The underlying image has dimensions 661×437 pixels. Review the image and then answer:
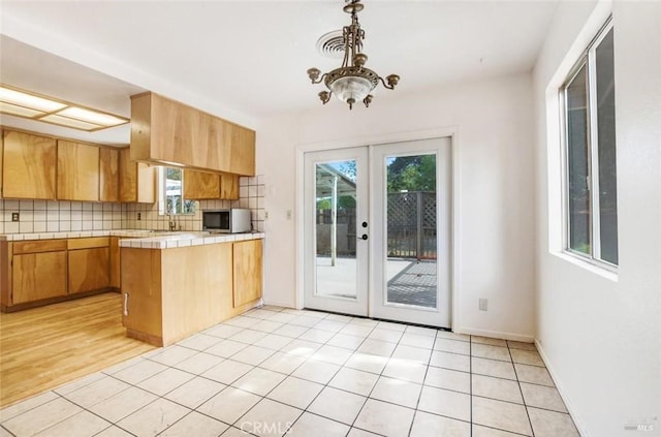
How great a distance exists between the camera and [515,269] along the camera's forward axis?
8.60ft

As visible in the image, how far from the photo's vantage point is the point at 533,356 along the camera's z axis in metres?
2.30

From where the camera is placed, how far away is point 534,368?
2.13m

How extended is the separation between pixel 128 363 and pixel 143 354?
0.46 feet

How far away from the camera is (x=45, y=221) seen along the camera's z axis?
416cm

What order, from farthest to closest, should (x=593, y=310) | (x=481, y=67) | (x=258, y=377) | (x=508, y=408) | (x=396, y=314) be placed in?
(x=396, y=314) > (x=481, y=67) > (x=258, y=377) > (x=508, y=408) > (x=593, y=310)

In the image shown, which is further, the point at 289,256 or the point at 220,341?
the point at 289,256

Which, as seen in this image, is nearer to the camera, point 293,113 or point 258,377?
point 258,377

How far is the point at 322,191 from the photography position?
350 cm

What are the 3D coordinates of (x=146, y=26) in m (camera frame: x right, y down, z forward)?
(-1.19, -1.24, 1.95)

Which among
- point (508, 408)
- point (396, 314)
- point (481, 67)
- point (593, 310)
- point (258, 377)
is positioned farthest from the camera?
point (396, 314)

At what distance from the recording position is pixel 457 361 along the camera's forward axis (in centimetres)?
227

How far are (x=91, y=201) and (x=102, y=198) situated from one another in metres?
0.22

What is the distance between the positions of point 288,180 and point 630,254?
304 cm

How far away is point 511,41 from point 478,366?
92.0 inches

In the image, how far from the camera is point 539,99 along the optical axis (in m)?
2.35

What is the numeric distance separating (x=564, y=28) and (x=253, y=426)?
2772mm

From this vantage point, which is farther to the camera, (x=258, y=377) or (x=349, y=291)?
(x=349, y=291)

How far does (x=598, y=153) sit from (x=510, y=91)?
1.34 m

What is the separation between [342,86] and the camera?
164 cm

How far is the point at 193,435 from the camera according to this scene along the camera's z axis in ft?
4.91

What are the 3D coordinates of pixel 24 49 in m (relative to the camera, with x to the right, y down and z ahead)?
(-1.97, -1.09, 1.94)

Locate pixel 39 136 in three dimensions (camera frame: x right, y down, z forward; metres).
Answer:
(-3.67, -1.03, 3.81)
